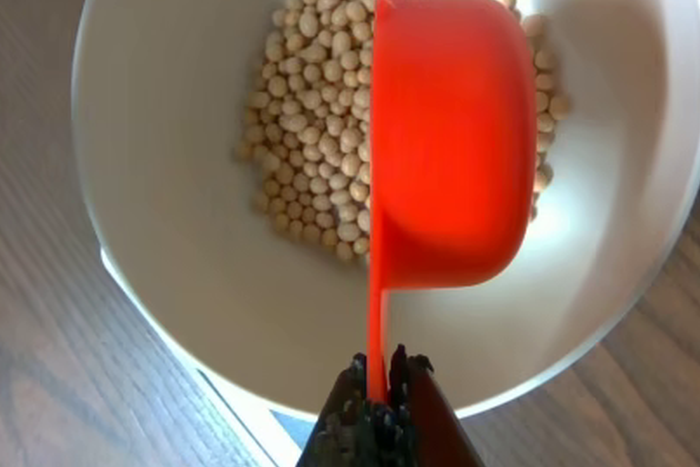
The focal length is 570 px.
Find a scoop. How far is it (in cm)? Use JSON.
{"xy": [452, 87], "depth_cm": 8.9}
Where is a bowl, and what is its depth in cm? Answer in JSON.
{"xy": [252, 302], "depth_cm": 18.2}
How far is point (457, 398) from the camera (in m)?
0.138
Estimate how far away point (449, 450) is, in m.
0.065
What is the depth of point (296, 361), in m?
0.165
